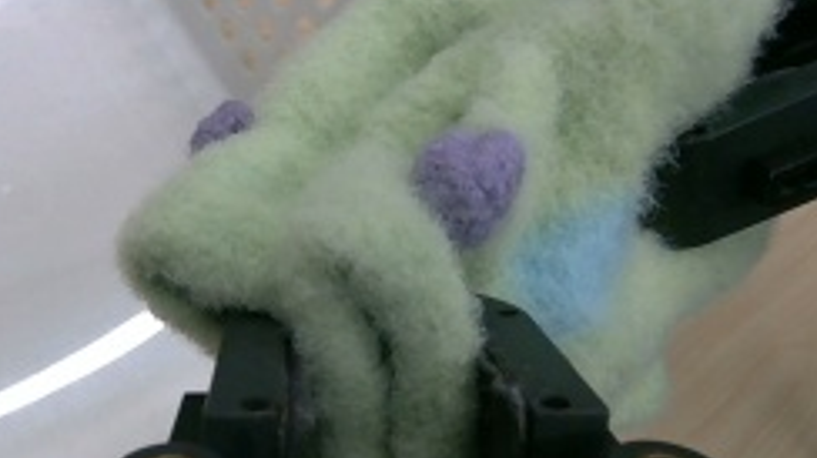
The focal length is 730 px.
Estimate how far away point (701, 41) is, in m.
0.102
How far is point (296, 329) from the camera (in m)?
0.087
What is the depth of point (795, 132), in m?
0.116
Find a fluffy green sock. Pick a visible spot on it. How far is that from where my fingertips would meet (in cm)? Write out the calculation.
Where the fingertips would meet: at (376, 349), depth: about 11.4 cm
Fluffy green sock: at (430, 178), depth: about 8.5 cm
Forward = object depth - fingertip depth = 8.5 - 11.4 = -2.9 cm
Right of the fingertips: about 0.4 cm
Down from the fingertips: about -2.2 cm
Straight-line distance = sqrt(forward^2 + right^2 + down^2) = sqrt((-2.9)^2 + 0.4^2 + (-2.2)^2) = 3.7 cm
